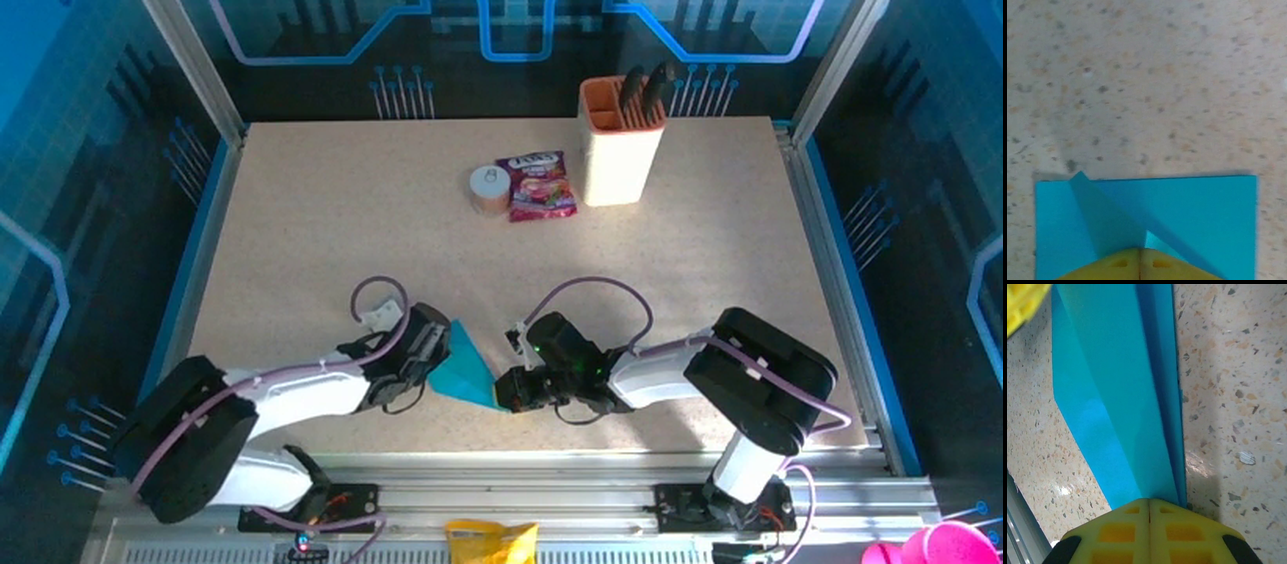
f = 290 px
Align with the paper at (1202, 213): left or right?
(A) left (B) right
(B) right

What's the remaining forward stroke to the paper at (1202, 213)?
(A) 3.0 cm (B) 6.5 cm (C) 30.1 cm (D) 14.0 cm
(A) 3.0 cm

